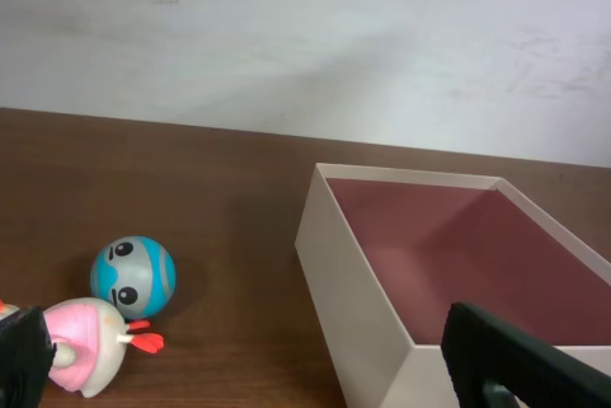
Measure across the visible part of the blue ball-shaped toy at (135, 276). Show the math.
Real span ~ 5.6 cm
Edges: (101, 252), (169, 299)
Span in pixels = sqrt((169 - 101)**2 + (299 - 252)**2) = 83 px
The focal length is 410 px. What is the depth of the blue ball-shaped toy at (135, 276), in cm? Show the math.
Depth = focal length * real span / span in pixels = 410 * 5.6 / 83 = 27.7 cm
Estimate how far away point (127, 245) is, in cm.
28.2
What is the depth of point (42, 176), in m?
0.45
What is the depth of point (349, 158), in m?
0.61
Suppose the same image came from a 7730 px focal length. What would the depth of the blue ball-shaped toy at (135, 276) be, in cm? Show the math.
Depth = focal length * real span / span in pixels = 7730 * 5.6 / 83 = 521.5 cm
